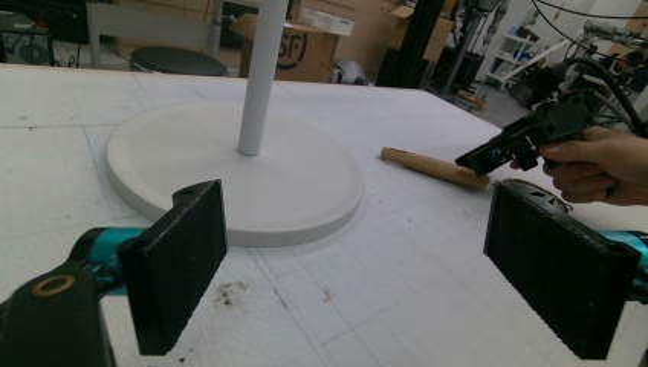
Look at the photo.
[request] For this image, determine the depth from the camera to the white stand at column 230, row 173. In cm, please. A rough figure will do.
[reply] 26 cm
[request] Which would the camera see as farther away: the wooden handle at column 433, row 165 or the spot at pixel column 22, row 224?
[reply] the wooden handle at column 433, row 165
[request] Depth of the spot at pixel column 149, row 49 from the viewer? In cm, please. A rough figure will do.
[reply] 121 cm
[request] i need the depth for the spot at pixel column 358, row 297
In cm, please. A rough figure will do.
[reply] 20 cm
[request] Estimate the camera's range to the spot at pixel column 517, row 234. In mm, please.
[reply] 86 mm
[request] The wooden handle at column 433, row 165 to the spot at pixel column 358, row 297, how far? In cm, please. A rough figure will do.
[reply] 22 cm
